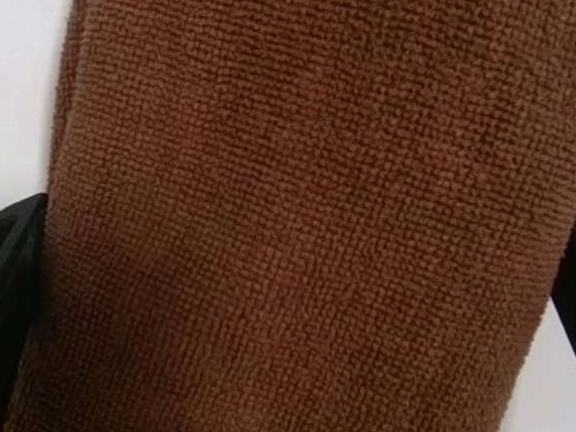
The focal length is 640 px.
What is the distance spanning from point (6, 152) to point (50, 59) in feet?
0.075

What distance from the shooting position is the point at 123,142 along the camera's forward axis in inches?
3.99

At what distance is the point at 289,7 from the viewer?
0.091 meters

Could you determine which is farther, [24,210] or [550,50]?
[24,210]

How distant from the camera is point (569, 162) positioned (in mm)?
93

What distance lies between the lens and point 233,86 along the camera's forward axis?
0.095 m

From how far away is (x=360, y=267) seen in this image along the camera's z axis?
0.308 ft

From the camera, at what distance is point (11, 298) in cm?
9.5

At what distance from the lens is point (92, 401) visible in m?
0.105

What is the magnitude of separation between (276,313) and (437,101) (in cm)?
3.8

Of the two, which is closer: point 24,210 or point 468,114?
point 468,114

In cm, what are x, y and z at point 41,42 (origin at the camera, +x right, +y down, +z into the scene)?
(-5.3, -3.7, 13.2)

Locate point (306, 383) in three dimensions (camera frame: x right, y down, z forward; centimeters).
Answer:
(0.3, 2.5, 9.7)

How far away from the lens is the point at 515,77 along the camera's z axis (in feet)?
0.289

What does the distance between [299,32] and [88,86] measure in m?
0.037

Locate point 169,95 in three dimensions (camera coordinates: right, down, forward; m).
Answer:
(-0.019, -0.019, 0.098)

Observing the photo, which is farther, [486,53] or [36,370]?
[36,370]

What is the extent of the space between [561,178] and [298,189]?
0.120 feet

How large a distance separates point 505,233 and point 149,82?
0.058 meters

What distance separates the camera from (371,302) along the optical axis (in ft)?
0.309
